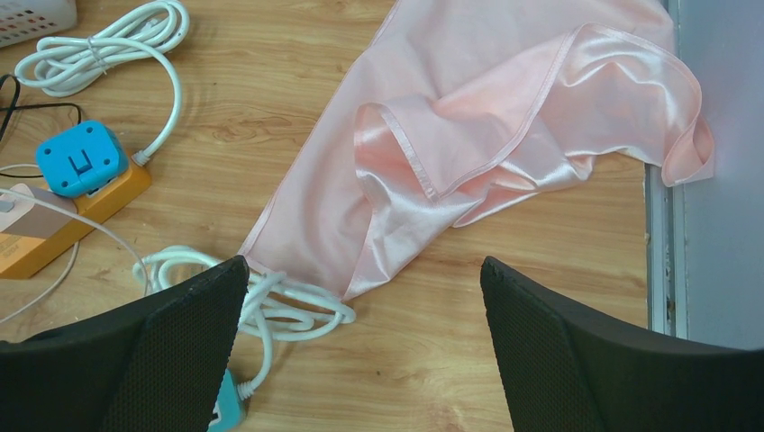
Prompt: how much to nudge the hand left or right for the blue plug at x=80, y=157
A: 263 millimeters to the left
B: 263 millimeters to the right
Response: A

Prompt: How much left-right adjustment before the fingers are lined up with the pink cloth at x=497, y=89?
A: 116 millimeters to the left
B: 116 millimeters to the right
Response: B

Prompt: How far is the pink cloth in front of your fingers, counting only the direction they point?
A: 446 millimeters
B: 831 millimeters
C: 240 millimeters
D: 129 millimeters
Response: C

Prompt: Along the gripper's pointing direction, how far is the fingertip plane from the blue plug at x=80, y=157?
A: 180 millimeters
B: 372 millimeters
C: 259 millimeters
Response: A

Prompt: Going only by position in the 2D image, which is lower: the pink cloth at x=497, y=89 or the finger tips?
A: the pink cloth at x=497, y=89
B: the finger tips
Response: B

